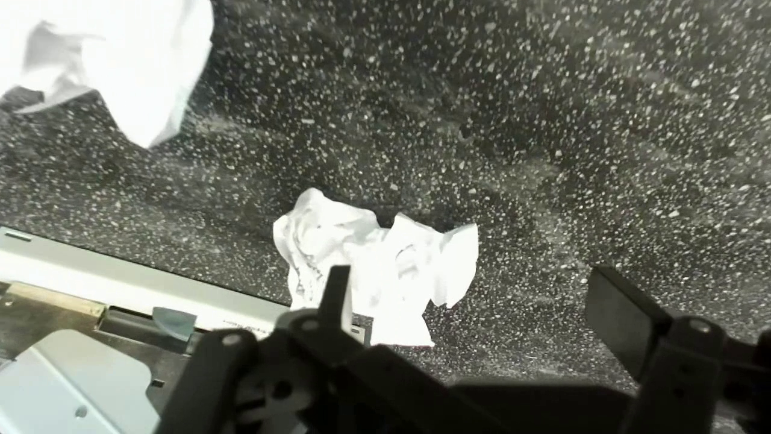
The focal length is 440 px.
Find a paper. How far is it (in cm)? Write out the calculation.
Pixel: (413, 263)
Edges: (279, 252), (465, 293)
Span in the image = sqrt((465 - 279)^2 + (293 - 252)^2) = 190 px
Actual span: about 12.9 cm
Distance from the camera = focal length * actual span / span in the image = 440 * 12.9 / 190 = 29.9 cm
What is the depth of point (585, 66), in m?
0.209
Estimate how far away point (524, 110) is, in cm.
22.6
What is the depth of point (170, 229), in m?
0.297
